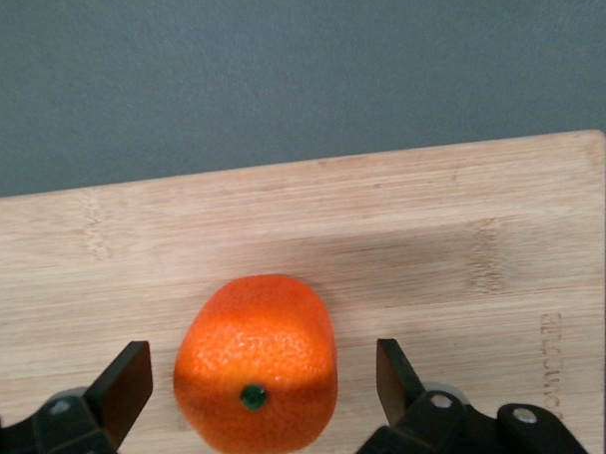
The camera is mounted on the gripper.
what move, relative to the hand itself, reaches the small round bright-orange orange at (255, 363)
Answer in a sentence.

For the jaws to reach the small round bright-orange orange at (255, 363), they need to travel 0.1 in to the left, 0.6 in up and 1.1 in back.

